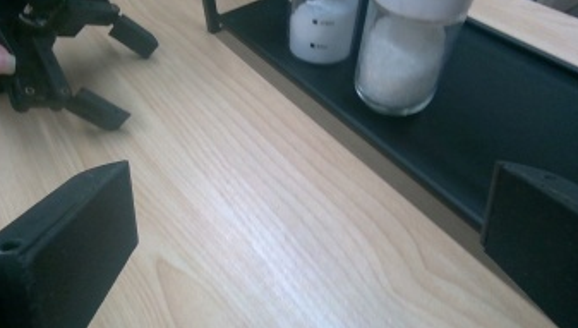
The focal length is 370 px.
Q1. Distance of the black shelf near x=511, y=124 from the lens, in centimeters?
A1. approximately 26.5cm

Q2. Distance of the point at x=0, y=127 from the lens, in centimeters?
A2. approximately 28.1cm

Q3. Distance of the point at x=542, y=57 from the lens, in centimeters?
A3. approximately 31.1cm

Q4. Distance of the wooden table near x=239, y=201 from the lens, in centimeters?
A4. approximately 24.0cm

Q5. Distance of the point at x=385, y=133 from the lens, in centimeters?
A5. approximately 25.8cm

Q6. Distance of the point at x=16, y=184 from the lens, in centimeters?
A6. approximately 24.6cm

